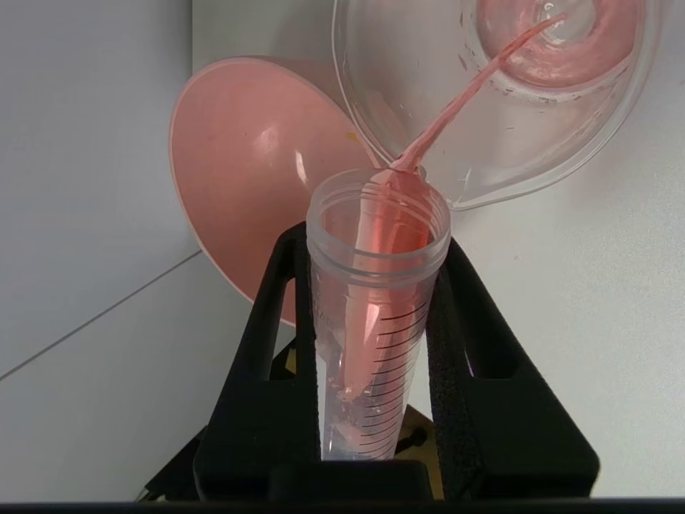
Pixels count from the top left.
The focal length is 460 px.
- Looking at this photo, is the container located at 516,149 or point 165,383 farther from where the picture was taken?
= point 165,383
- Depth of point 241,291 from the viewer? Use mm. Leave out the unit.
= 287
- What is the distance between the camera and point 18,305? Use mm. Leave out the unit.
= 303
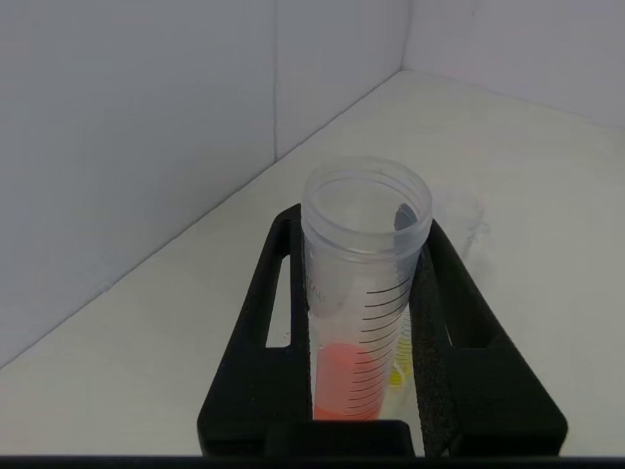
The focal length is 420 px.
- Looking at this photo, is point 75,212 or the tube located at 361,286 farther from where the picture was taken?
= point 75,212
- Depth of point 295,43 from the viewer? Use mm. Leave out the unit.
= 460
- What is the distance between the camera and point 432,255? Use mm. Leave out the unit.
= 108
